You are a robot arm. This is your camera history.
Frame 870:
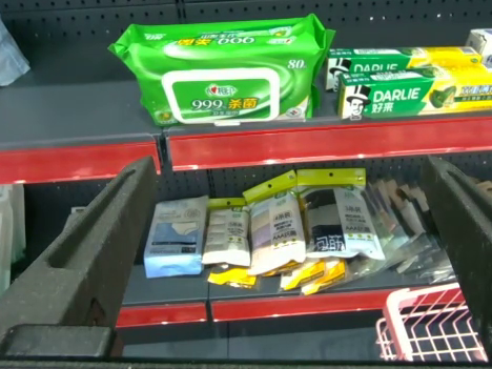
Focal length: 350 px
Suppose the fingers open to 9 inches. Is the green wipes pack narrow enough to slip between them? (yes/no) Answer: yes
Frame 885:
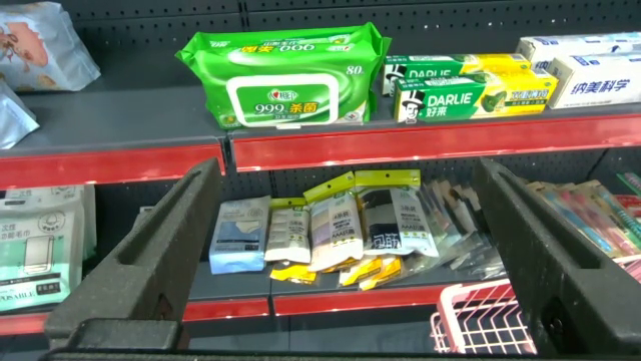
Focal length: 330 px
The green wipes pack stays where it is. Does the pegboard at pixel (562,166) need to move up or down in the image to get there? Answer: up
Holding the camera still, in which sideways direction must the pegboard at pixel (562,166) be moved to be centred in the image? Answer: left
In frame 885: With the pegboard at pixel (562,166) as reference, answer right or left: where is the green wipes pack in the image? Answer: left
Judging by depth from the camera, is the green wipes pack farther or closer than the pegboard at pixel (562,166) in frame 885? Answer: closer
